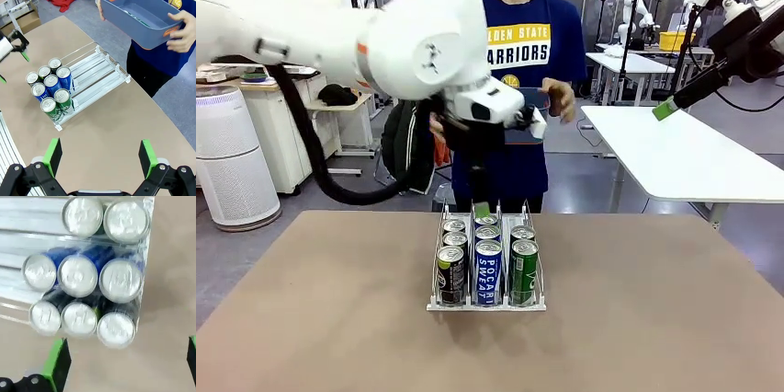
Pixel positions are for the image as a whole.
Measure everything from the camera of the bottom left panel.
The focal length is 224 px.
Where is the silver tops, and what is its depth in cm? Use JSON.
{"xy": [78, 273], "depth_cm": 26.8}
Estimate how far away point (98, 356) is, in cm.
44.6
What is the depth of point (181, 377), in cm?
44.0
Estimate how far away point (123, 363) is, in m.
0.44
